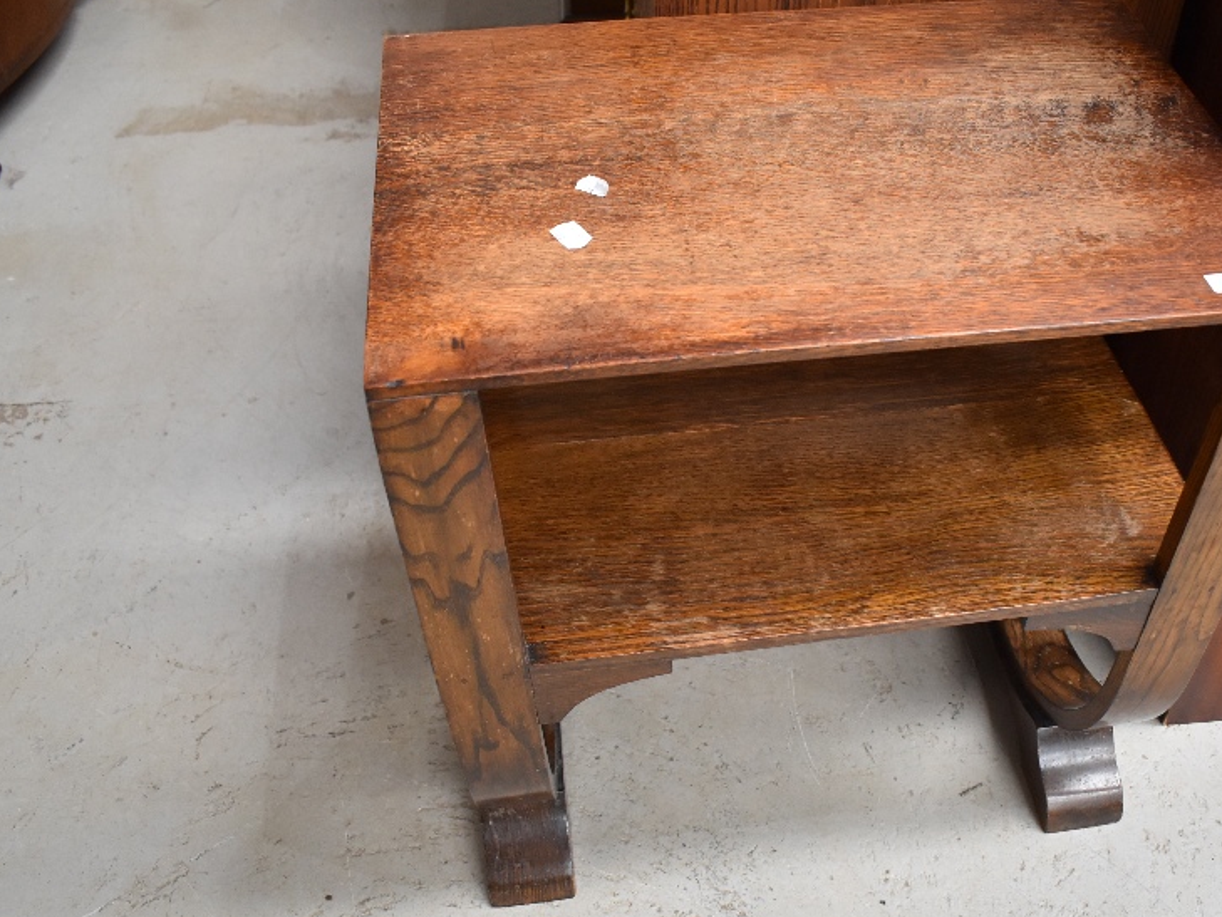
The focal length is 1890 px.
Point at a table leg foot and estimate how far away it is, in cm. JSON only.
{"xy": [1051, 746], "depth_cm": 153.8}
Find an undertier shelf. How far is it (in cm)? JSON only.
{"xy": [825, 495], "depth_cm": 140.3}
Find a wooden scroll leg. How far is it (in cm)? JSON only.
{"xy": [478, 639], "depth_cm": 127.7}
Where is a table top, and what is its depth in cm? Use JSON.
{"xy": [802, 191], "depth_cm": 123.8}
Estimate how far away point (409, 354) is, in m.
1.118
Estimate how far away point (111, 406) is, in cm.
191.5
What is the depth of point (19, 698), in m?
1.622
